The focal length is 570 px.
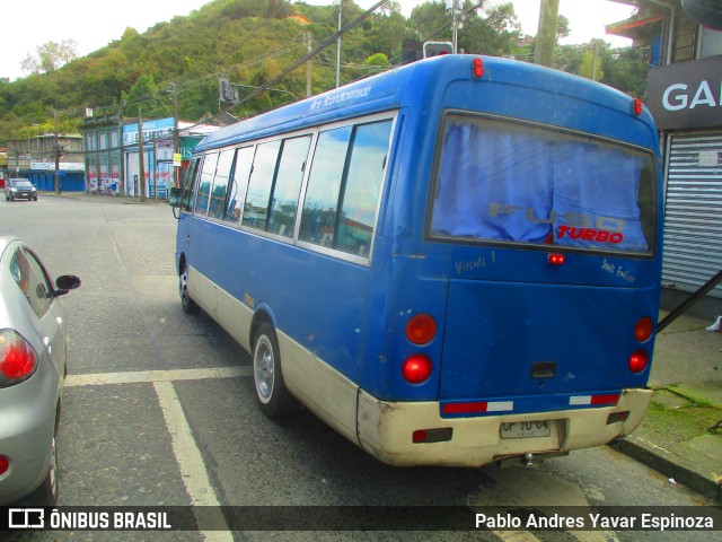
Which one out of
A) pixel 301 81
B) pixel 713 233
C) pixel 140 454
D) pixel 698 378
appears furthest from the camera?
pixel 301 81

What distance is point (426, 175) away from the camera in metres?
2.97

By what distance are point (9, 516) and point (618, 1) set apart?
10226 mm

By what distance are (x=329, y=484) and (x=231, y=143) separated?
3.96 metres

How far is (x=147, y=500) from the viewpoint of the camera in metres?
3.35

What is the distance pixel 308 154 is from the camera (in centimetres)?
418

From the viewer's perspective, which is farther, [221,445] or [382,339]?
[221,445]

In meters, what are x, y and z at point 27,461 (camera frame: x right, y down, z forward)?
(-1.60, 0.91, 2.74)

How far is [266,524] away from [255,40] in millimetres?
75984

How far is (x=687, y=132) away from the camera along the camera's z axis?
8461mm

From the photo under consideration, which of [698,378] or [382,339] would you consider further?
[698,378]

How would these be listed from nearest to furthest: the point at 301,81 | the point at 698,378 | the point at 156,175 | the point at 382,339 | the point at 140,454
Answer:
the point at 382,339 → the point at 140,454 → the point at 698,378 → the point at 156,175 → the point at 301,81

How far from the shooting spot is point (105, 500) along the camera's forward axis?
3326 mm

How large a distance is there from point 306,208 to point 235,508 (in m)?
2.01

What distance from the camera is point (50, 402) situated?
3016mm

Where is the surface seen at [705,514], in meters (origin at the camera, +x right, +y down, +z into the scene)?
(2.27, 1.60, 3.76)

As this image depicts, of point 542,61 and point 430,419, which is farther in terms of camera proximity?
point 542,61

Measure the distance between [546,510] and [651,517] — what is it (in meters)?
0.71

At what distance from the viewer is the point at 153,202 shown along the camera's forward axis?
47812 millimetres

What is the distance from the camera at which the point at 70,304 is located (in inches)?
340

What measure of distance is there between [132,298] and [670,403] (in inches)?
304

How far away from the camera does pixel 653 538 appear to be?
3361mm

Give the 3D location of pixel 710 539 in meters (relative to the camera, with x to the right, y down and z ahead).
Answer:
(2.10, 1.61, 3.42)
